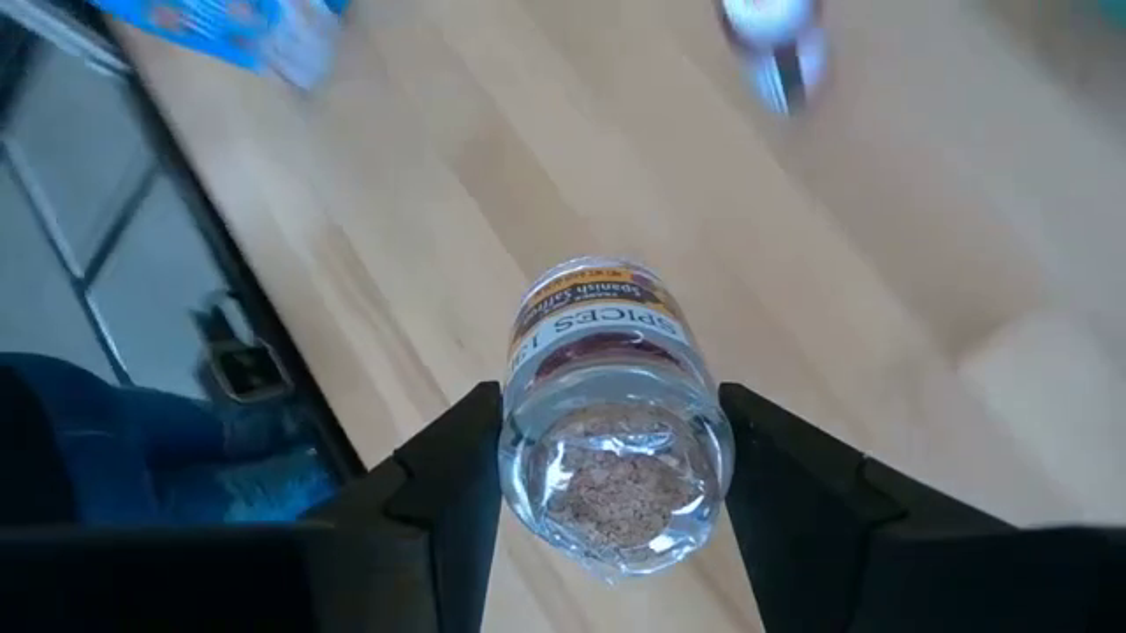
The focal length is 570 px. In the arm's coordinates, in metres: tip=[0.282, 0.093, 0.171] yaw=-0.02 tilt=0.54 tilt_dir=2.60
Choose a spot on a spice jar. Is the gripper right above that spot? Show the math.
Spice jar: pixel (616, 454)
Where the gripper would land: (616, 409)
Offset right in the picture ~ 0.009 m
Offset up in the picture ~ 0.000 m
Picture right, in the arm's axes = (cos(yaw), sin(yaw)) = (cos(-0.02), sin(-0.02)) = (1.000, -0.020)
Picture up, in the arm's axes = (-sin(yaw), cos(yaw)) = (0.020, 1.000)
Move = offset right * picture right + offset up * picture up = 0.009 * (1.000, -0.020) + 0.000 * (0.020, 1.000) = (0.009, 0.000) m
New position = tip + move = (0.282, 0.093) + (0.009, 0.000) = (0.291, 0.093) m
Length of the move = sqrt(0.009**2 + 0.000**2) = 0.009 m
Lined up (within 0.02 m)? 0.009 < 0.02, so yes
